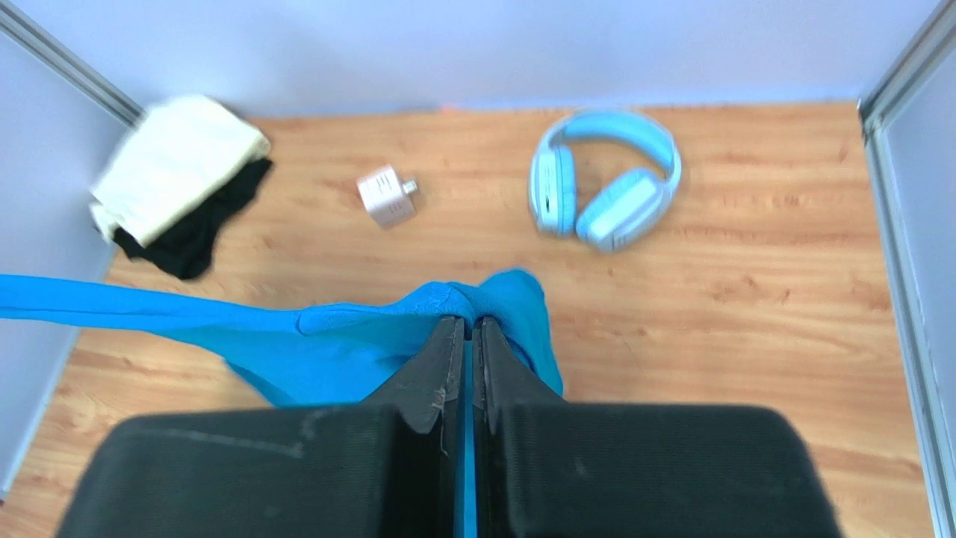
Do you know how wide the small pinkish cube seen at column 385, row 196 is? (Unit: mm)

The small pinkish cube seen at column 385, row 196: about 81 millimetres.

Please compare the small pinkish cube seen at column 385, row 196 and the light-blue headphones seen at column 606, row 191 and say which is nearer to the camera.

The light-blue headphones is nearer the lens.

